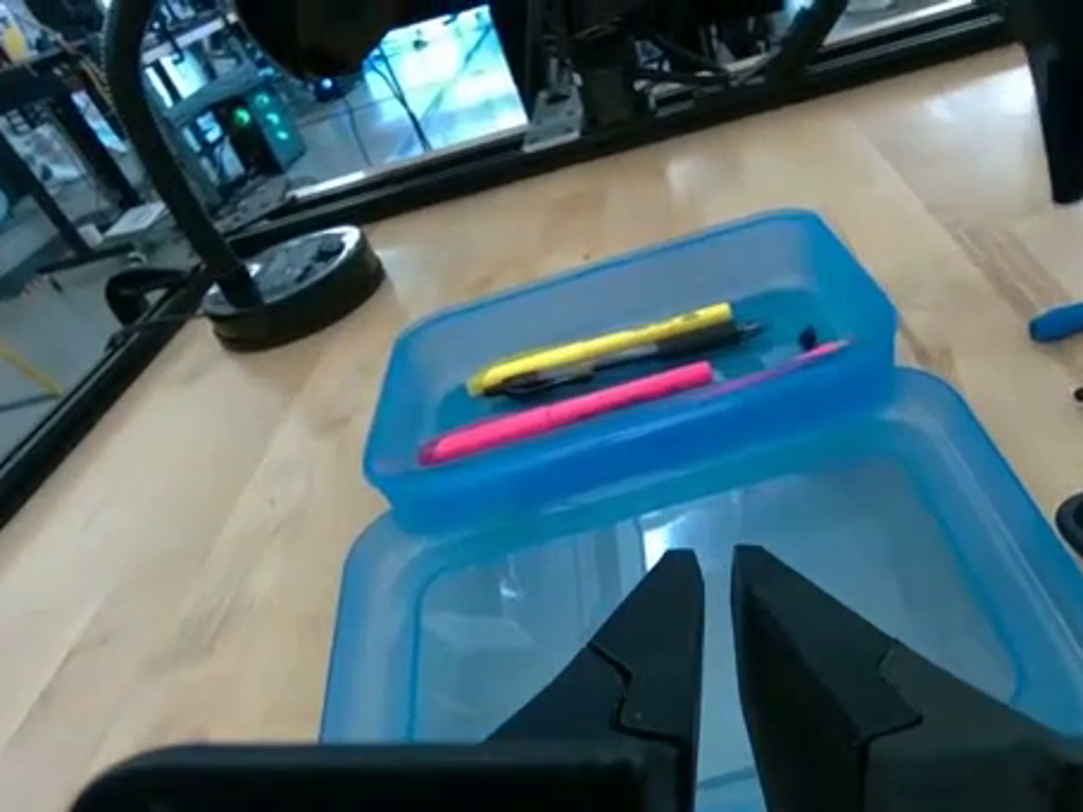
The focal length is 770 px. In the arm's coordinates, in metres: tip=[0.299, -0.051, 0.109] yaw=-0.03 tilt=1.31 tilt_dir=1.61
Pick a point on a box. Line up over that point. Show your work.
Box: at (986, 536)
Going straight down, the gripper lands: below the image
Gap right in the image ≈ 0.075 m
Gap up in the image ≈ 0.097 m
Image right, in the arm's axes = (cos(yaw), sin(yaw)) = (cos(-0.03), sin(-0.03)) = (1.000, -0.030)
Image up, in the arm's axes = (-sin(yaw), cos(yaw)) = (0.030, 1.000)
Move = gap right × image right + gap up × image up = 0.075 × (1.000, -0.030) + 0.097 × (0.030, 1.000) = (0.078, 0.095) m
New position = tip + move = (0.299, -0.051) + (0.078, 0.095) = (0.377, 0.044) m
Distance to move = √(0.078² + 0.095²) = 0.123 m
Lined up before moving (within 0.02 m)? 0.123 ≥ 0.02, so no
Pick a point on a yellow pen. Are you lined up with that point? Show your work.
Yellow pen: at (598, 351)
Going straight down, the gripper lands: below the image
Gap right in the image ≈ -0.053 m
Gap up in the image ≈ 0.257 m
Image right, in the arm's axes = (cos(yaw), sin(yaw)) = (cos(-0.03), sin(-0.03)) = (1.000, -0.030)
Image up, in the arm's axes = (-sin(yaw), cos(yaw)) = (0.030, 1.000)
Move = gap right × image right + gap up × image up = -0.053 × (1.000, -0.030) + 0.257 × (0.030, 1.000) = (-0.045, 0.259) m
New position = tip + move = (0.299, -0.051) + (-0.045, 0.259) = (0.254, 0.208) m
Distance to move = √((-0.045)² + 0.259²) = 0.263 m
Lined up (within 0.02 m)? 0.263 ≥ 0.02, so no
